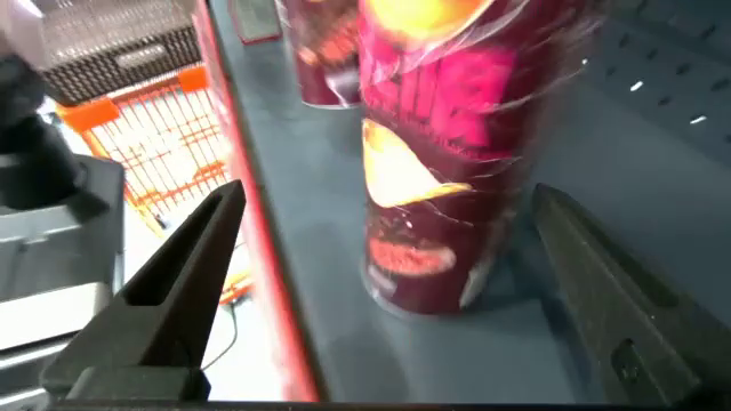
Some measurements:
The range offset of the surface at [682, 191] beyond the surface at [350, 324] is 4.2cm.
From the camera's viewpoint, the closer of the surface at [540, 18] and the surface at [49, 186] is the surface at [540, 18].
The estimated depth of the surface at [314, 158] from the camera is 28.7cm.
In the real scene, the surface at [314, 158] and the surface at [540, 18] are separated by 21.7cm, point to point.
